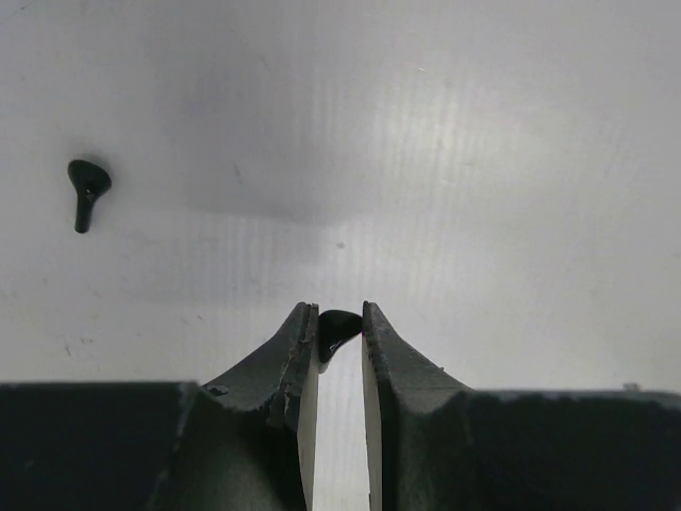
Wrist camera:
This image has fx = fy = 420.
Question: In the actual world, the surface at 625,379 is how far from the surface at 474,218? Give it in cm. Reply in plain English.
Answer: The segment joining the surface at 625,379 and the surface at 474,218 has a length of 14.5cm.

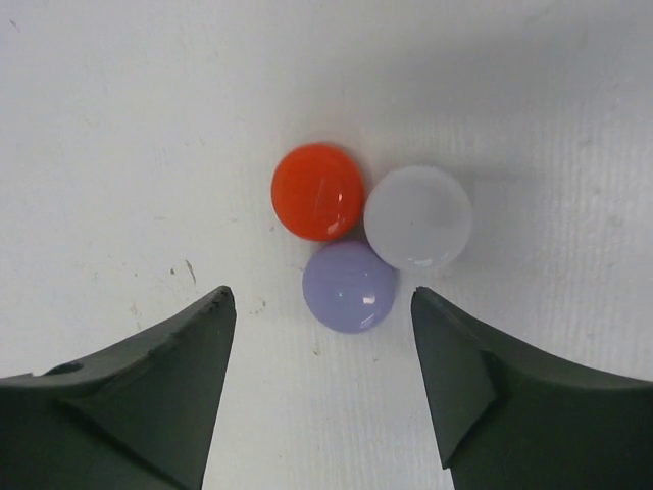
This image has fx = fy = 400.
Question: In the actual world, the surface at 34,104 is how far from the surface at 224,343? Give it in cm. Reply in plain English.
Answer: The segment joining the surface at 34,104 and the surface at 224,343 has a length of 27.4cm.

